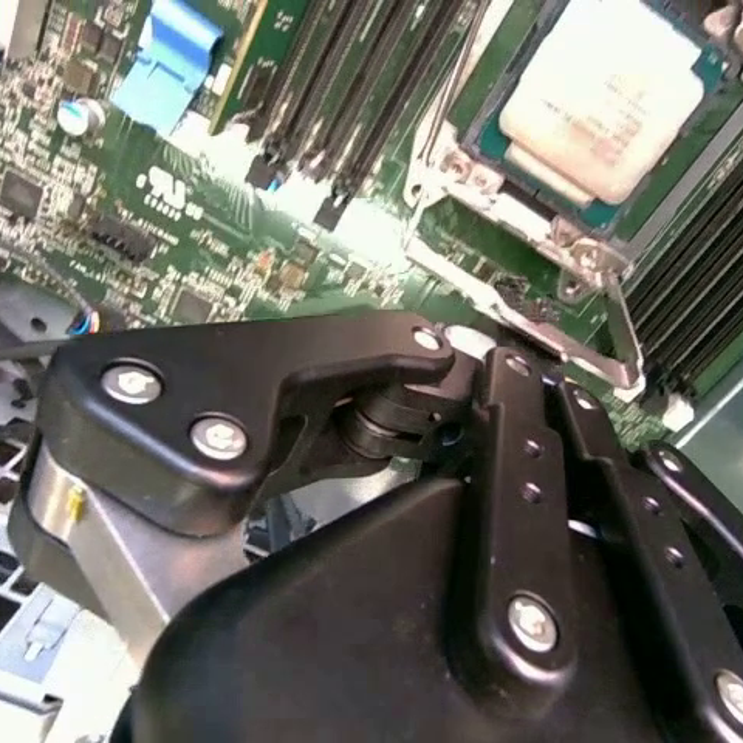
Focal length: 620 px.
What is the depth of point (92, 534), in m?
0.069
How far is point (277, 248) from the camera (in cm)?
19.1
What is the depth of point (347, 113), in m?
0.167
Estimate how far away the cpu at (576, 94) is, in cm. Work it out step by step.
Actual span ~ 4.8 cm
Edge pixels: (516, 52), (663, 156)
Apparent span = sqrt((663 - 516)**2 + (156 - 52)**2) = 180 px
Depth = focal length * actual span / apparent span = 620 * 4.8 / 180 = 16.5 cm
